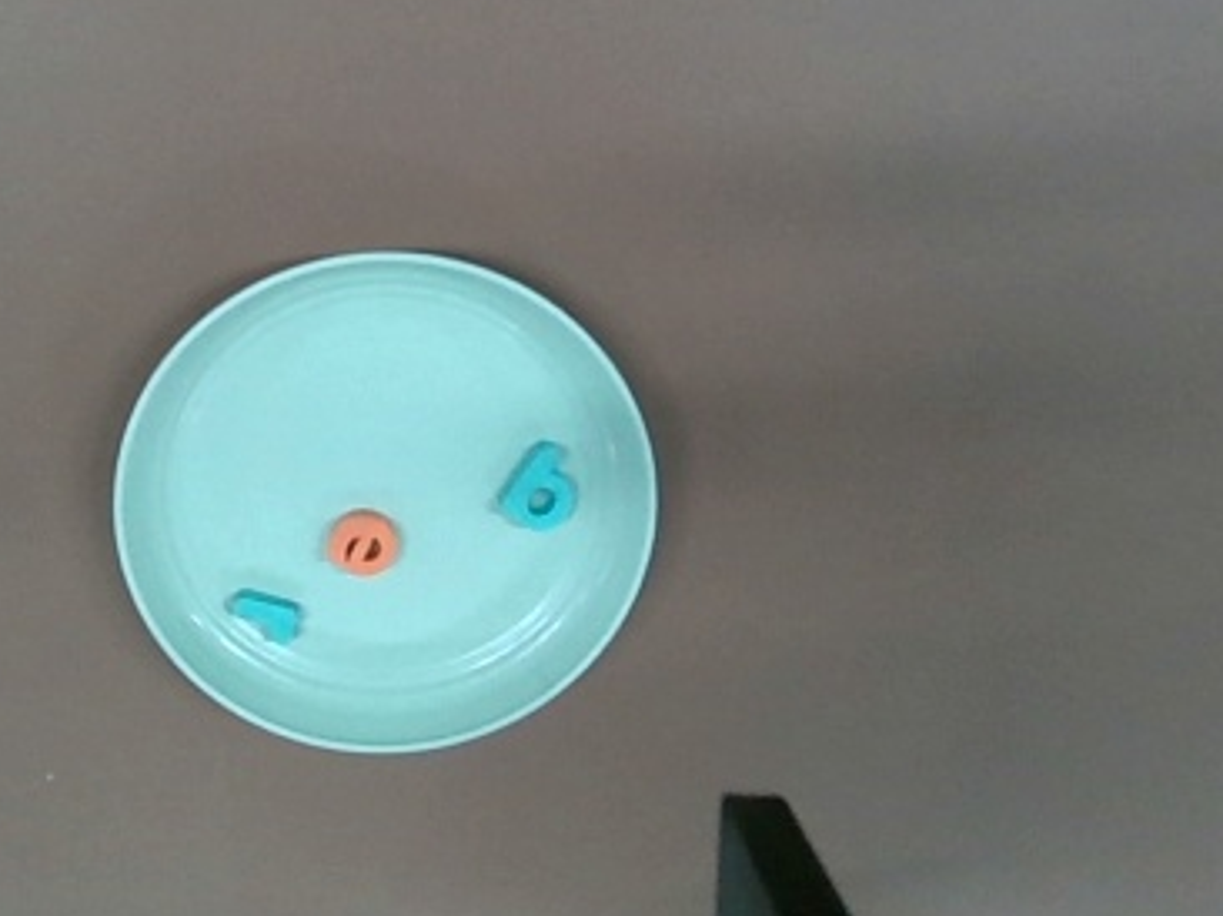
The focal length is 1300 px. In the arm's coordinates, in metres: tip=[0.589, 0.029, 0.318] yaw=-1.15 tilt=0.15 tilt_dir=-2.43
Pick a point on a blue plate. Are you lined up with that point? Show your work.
Blue plate: at (409, 396)
Going straight down, the gripper lands at: (357, 294)
Error right in the picture ≈ 0.018 m
Error up in the picture ≈ -0.041 m
Picture right, in the arm's axes = (cos(yaw), sin(yaw)) = (cos(-1.15), sin(-1.15)) = (0.408, -0.913)
Picture up, in the arm's axes = (-sin(yaw), cos(yaw)) = (0.913, 0.408)
Move = error right × picture right + error up × picture up = 0.018 × (0.408, -0.913) + (-0.041) × (0.913, 0.408) = (-0.030, -0.033) m
Goal = tip + move = (0.589, 0.029) + (-0.030, -0.033) = (0.559, -0.004) m
Distance to move = √((-0.030)² + (-0.033)²) = 0.045 m
Lined up (within 0.02 m)? 0.045 ≥ 0.02, so no
